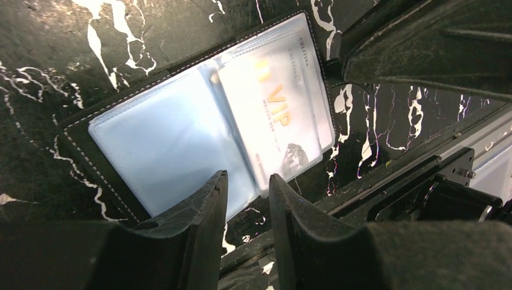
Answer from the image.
The pale printed credit card near (262, 78) is at a depth of 15.6 centimeters.
From the image, the width of the card holder near (176, 130) is estimated at 9.5 centimeters.
In the real scene, the pale printed credit card near (262, 78) and the card holder near (176, 130) are separated by 5.9 centimeters, point to point.
Along the camera's viewing axis, the card holder near (176, 130) is 14.1 centimeters out.
